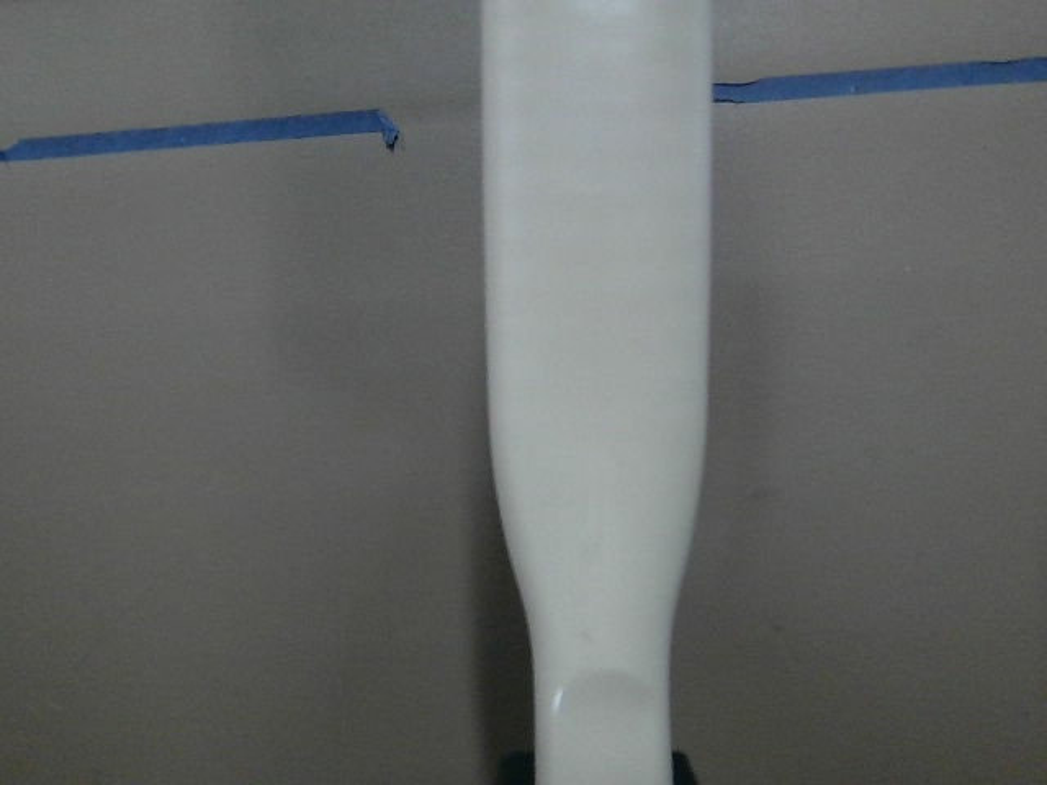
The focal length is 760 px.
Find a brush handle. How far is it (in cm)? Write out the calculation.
Location: (597, 98)
Endpoints: (489, 392), (705, 392)
Size in the image = 705 - 489 = 216 px
Real size ≈ 3.8 cm
Depth = focal length * real size / size in the image = 760 * 3.8 / 216 = 13.4 cm
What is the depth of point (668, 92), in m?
0.124
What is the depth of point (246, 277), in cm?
33.9
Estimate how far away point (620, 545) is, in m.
0.126
